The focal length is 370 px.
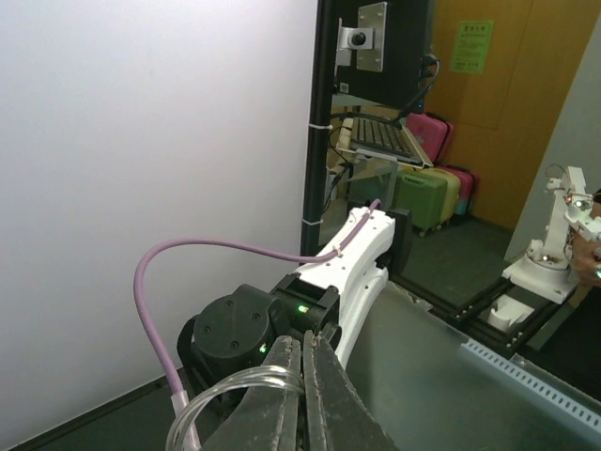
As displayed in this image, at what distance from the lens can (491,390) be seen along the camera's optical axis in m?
0.69

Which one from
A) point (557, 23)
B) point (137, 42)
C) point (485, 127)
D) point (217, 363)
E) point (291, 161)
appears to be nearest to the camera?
point (217, 363)

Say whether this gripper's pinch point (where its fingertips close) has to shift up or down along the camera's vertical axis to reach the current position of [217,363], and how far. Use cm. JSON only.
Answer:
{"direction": "down", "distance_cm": 6.2}

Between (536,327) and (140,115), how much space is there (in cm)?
92.2

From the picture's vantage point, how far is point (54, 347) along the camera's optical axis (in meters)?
0.56

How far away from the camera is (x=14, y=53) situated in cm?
40.9

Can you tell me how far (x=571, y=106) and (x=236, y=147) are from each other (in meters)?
2.55

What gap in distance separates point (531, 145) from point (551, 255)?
2.42 metres

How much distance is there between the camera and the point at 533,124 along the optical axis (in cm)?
288.3

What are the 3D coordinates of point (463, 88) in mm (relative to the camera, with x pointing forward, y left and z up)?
(3226, -1420, 1225)

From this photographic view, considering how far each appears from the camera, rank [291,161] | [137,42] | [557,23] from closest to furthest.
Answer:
[137,42] < [291,161] < [557,23]

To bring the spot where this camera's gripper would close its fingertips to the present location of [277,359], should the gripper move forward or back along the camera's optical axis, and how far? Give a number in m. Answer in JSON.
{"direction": "back", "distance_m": 0.018}

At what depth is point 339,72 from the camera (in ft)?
2.85

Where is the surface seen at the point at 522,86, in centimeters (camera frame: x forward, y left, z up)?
(287.8, -173.6, 111.1)

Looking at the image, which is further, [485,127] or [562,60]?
[485,127]

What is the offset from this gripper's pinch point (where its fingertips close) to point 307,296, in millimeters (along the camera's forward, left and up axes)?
(288, -5, -38)

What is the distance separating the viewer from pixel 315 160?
2.466ft

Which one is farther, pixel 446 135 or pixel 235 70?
pixel 446 135

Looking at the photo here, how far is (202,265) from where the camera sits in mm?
691

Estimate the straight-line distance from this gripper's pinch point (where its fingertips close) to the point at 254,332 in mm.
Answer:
181

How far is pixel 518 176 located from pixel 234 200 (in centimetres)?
308.3

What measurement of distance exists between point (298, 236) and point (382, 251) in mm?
362

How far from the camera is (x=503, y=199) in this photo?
3.19m

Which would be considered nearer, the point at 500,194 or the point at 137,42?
the point at 137,42

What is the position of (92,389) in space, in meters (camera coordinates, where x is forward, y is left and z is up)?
(0.634, 0.363, -0.280)

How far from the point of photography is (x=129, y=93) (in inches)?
19.78

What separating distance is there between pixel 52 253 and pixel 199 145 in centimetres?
26.5
